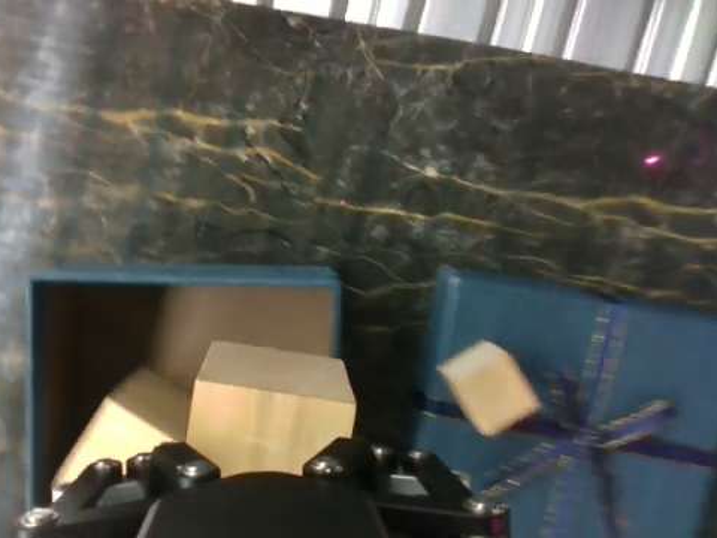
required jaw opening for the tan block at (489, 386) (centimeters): 3.2
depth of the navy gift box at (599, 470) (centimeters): 34.4
